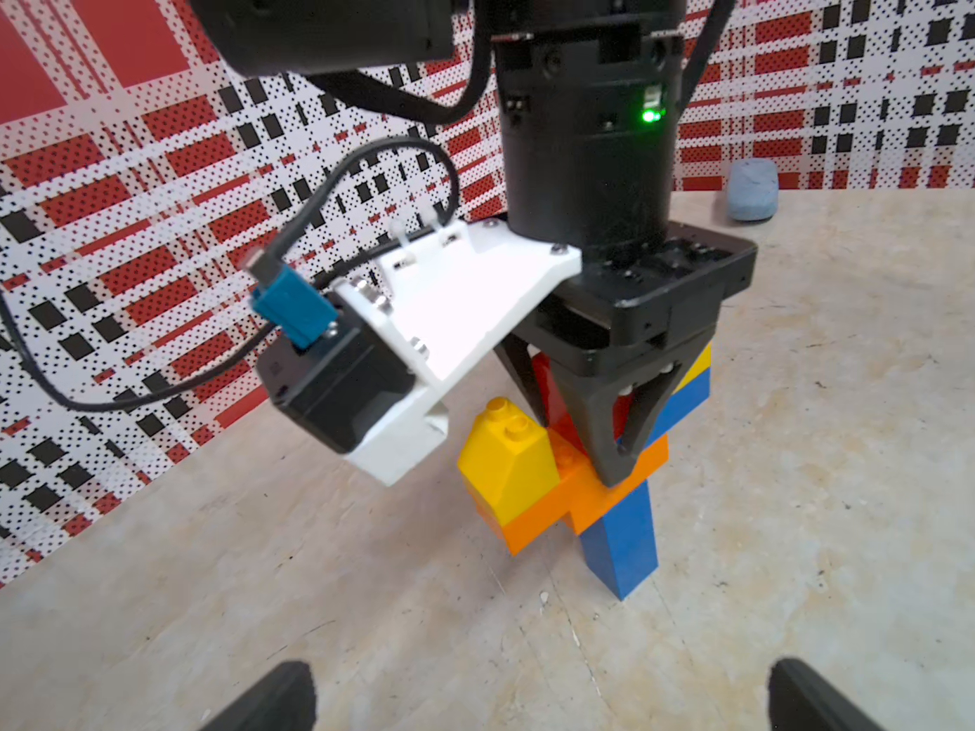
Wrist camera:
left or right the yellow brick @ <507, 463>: left
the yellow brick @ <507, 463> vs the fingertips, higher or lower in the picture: higher
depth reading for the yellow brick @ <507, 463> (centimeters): 18.0
